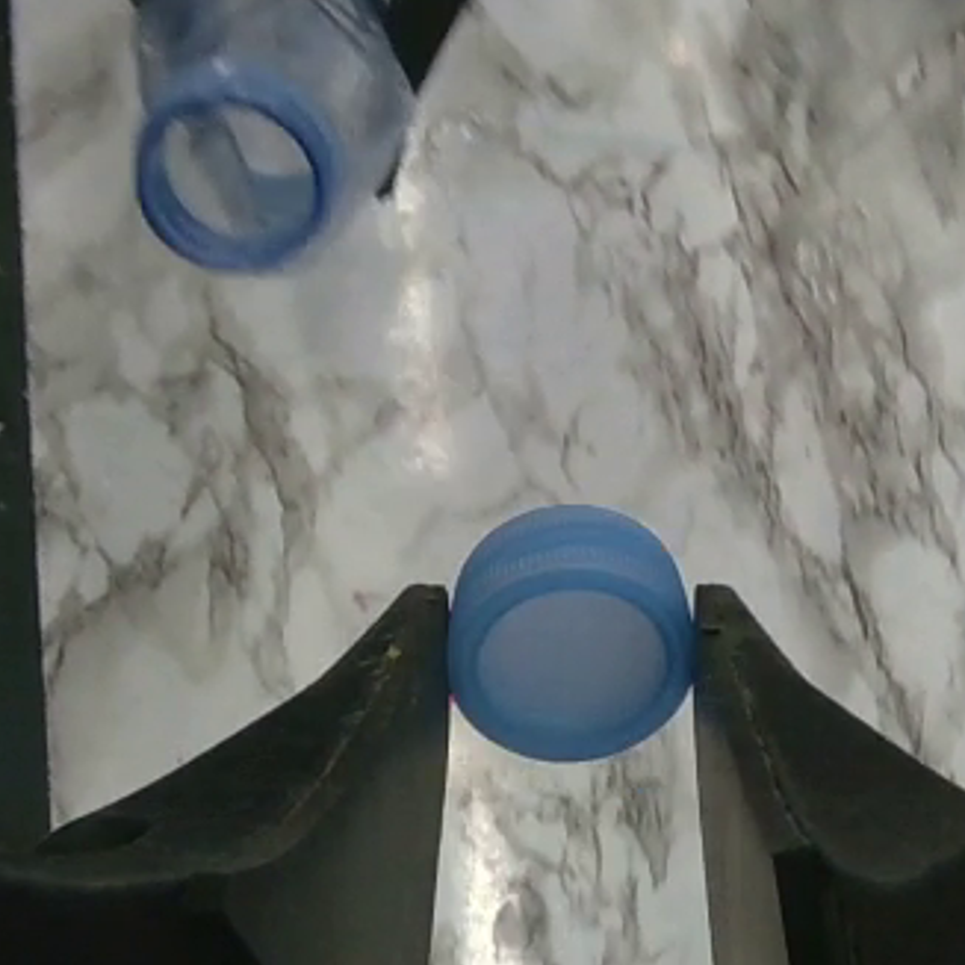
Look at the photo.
After turning the picture upside down, would the plain blue cap at (x=571, y=618) end up nearer the top edge than the bottle at (x=275, y=90)?
(A) yes (B) no
A
If the bottle at (x=275, y=90) tows the plain blue cap at (x=571, y=618) behind it, which way is the pair heading in the image, right or left?
(A) left (B) right
A
Taking image rows numbered from the bottom, is the row of the plain blue cap at (x=571, y=618) minus the row of the bottle at (x=275, y=90) positive or negative?
(A) positive (B) negative
B
